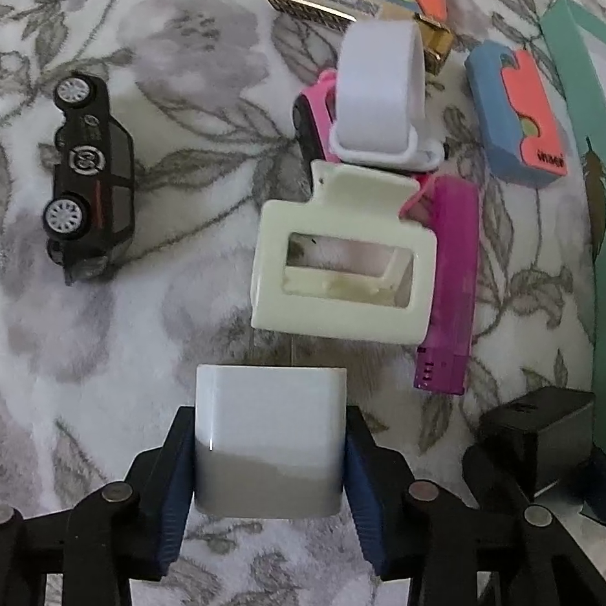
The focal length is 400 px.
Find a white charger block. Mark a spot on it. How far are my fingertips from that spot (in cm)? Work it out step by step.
Where the fingertips would meet: pixel (263, 419), depth ~ 13.1 cm
White charger block: pixel (268, 427), depth ~ 10.2 cm
Ahead = object depth - fingertip depth = 10.2 - 13.1 = -2.9 cm
Right of the fingertips ~ 0.1 cm
Down from the fingertips ~ -0.5 cm
Straight-line distance = sqrt(ahead**2 + right**2 + down**2) = sqrt((-2.9)**2 + 0.1**2 + (-0.5)**2) = 2.9 cm
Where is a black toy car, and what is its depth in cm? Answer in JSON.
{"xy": [88, 214], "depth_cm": 10.1}
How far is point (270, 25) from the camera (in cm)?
14.1
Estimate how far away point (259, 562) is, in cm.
12.6
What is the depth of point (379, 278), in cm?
13.0
